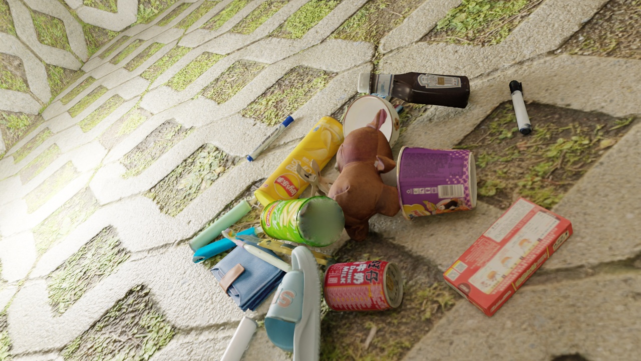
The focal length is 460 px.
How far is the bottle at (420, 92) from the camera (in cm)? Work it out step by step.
Edges: (358, 83), (470, 92)
Real span across the line of sight ≈ 20.3 cm
Apparent span = √((470 - 358)² + (92 - 83)²) = 112 px
Distance from the camera = focal length × real span / apparent span = 460 × 20.3 / 112 = 83.4 cm
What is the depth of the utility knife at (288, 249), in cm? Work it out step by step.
Edges: (237, 235), (335, 262)
Real span across the line of sight ≈ 16.7 cm
Apparent span = √((335 - 237)² + (262 - 235)²) = 102 px
Distance from the camera = focal length × real span / apparent span = 460 × 16.7 / 102 = 75.3 cm
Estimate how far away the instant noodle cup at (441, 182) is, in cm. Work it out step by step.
Edges: (396, 182), (477, 182)
Real span across the line of sight ≈ 11.8 cm
Apparent span = 477 - 396 = 81 px
Distance from the camera = focal length × real span / apparent span = 460 × 11.8 / 81 = 67.0 cm
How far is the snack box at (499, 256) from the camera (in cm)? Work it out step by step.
Edges: (464, 297), (550, 211)
Real span across the line of sight ≈ 15.3 cm
Apparent span = √((550 - 464)² + (297 - 211)²) = 122 px
Distance from the camera = focal length × real span / apparent span = 460 × 15.3 / 122 = 57.7 cm
